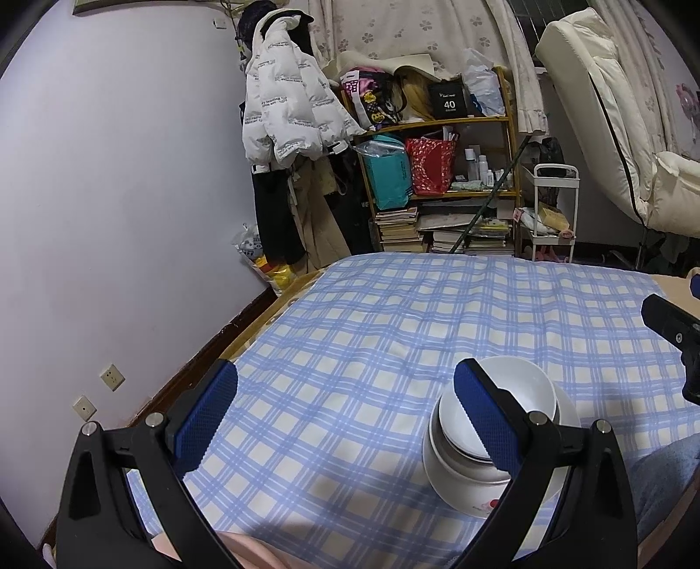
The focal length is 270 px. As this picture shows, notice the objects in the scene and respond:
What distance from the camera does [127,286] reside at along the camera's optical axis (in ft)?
2.647

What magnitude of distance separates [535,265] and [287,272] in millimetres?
1062

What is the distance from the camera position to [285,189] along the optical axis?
1104 mm

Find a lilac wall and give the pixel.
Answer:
[109,197]

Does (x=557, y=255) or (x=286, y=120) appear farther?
(x=557, y=255)

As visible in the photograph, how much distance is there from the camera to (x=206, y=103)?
97.2 cm

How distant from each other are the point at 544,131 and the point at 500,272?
2.366 feet

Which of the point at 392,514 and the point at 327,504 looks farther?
the point at 327,504

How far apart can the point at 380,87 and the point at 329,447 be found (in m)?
1.198

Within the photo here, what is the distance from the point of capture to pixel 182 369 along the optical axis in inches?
40.30

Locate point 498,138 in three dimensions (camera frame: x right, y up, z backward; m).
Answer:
(0.730, 0.703, -1.011)

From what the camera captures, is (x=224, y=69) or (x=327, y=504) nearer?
(x=327, y=504)

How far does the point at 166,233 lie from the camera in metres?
0.938

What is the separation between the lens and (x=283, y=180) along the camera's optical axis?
3.562ft

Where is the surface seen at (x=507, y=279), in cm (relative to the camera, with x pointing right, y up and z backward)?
(32.8, 1.0, -48.0)

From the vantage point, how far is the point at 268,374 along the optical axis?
42.3cm

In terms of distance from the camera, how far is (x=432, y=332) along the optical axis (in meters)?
0.416

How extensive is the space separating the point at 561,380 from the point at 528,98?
997mm
